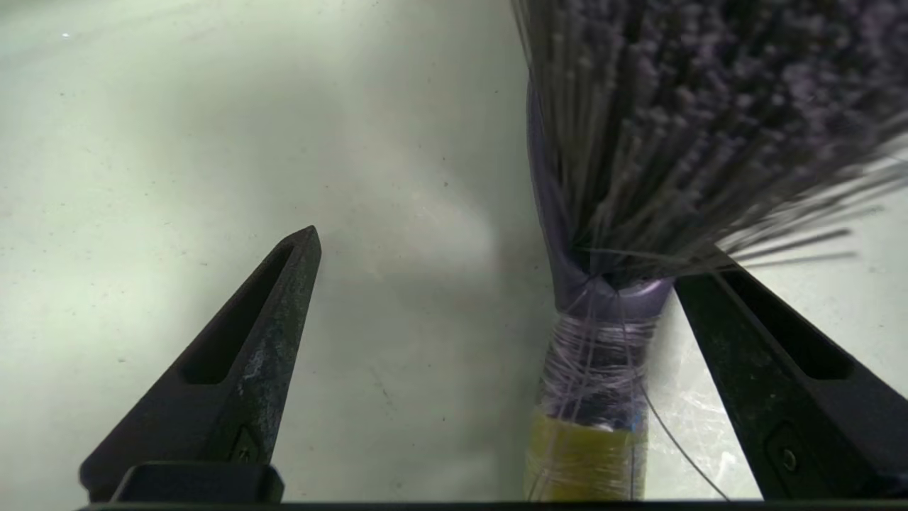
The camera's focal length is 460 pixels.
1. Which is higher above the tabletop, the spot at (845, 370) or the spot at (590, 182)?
spot at (845, 370)
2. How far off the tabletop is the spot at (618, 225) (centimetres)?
3
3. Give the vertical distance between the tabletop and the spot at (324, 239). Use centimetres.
0
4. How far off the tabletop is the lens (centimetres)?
13
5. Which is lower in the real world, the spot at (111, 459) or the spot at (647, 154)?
spot at (647, 154)
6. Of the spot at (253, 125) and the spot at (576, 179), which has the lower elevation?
spot at (253, 125)
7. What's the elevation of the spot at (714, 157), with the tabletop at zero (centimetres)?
3
